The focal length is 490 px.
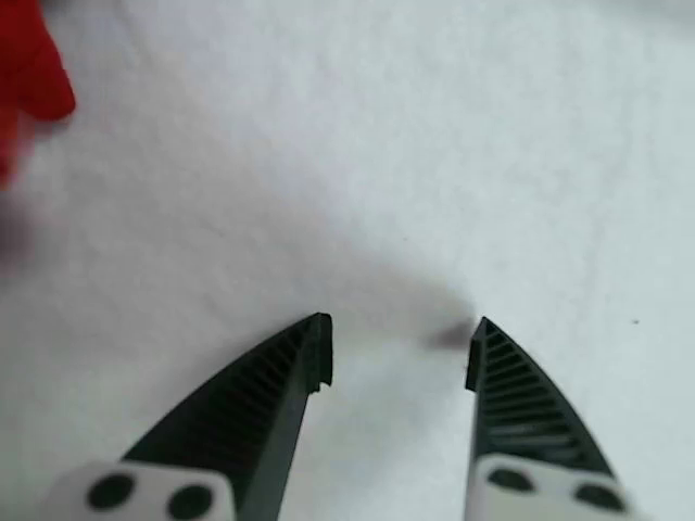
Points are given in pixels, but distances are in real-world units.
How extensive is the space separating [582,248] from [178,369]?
10.7 cm

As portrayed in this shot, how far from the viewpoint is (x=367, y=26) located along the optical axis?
0.372 feet

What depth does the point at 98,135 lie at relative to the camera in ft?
0.380

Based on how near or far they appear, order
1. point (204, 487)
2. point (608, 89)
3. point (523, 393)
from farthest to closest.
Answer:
point (608, 89) > point (523, 393) > point (204, 487)

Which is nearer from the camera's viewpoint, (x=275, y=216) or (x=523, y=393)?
(x=523, y=393)

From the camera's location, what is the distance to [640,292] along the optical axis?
0.416ft

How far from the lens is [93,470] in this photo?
0.075m

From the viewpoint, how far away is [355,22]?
0.372 feet

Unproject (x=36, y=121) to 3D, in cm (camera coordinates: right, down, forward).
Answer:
(-7.5, -3.3, 11.5)

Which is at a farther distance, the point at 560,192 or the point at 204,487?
the point at 560,192

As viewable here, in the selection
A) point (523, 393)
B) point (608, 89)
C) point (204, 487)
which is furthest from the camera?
point (608, 89)

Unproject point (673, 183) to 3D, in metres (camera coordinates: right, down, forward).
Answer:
(0.079, -0.019, 0.122)

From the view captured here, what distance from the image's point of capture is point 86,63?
113mm

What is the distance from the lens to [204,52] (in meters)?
0.113

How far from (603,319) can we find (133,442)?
0.127 meters

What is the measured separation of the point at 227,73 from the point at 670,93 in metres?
0.106

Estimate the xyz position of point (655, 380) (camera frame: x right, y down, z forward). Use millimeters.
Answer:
(79, 32, 131)

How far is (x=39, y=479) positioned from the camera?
0.130 metres

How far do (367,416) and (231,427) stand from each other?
49 mm

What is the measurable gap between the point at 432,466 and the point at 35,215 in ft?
0.392

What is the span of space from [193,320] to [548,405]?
0.085 m

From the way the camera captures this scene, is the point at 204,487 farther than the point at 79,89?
No

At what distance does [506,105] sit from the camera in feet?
0.386
